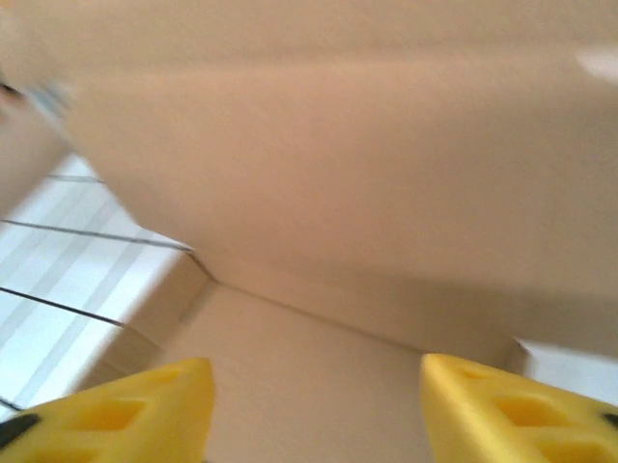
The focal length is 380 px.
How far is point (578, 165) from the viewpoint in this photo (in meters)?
0.122

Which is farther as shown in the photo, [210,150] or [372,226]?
[210,150]

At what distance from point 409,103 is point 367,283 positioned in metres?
0.129

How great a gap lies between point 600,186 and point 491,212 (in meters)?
0.037

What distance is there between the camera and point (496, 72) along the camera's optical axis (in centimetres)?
11.4

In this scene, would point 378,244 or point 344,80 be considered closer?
point 344,80

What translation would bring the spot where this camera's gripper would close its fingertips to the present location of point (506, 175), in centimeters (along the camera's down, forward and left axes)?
(-5.6, 4.4, -6.9)

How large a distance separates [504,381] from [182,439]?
2.53 inches

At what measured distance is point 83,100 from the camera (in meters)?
0.240

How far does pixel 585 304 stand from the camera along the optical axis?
6.37 inches

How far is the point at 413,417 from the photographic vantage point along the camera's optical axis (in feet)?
0.819

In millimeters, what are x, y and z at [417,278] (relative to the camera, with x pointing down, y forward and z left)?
(23, 209, -60)

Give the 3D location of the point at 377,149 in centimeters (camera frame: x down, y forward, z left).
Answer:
(-3.5, 15.8, -2.8)

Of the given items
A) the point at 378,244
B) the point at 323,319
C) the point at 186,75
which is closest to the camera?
the point at 186,75

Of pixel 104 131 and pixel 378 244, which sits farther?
pixel 104 131

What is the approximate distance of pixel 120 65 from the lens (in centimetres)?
19.8

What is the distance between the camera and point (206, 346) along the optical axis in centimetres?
33.5

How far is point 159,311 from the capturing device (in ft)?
1.133

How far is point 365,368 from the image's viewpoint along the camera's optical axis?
280mm

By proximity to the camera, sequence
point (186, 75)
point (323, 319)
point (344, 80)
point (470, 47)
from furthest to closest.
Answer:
1. point (323, 319)
2. point (186, 75)
3. point (344, 80)
4. point (470, 47)

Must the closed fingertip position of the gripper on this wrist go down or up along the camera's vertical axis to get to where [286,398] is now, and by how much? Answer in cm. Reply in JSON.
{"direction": "down", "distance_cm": 8.7}

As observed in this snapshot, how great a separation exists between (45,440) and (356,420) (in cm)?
23.4

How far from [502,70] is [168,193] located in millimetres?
234

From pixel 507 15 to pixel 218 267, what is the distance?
0.292 meters

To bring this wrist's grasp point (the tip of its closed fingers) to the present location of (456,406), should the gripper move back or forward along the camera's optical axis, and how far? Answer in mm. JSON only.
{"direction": "back", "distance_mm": 21}

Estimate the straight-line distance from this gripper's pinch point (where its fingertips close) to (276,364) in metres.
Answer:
0.223

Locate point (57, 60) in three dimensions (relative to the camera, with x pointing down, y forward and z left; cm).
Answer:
(-10.3, 22.1, 14.7)
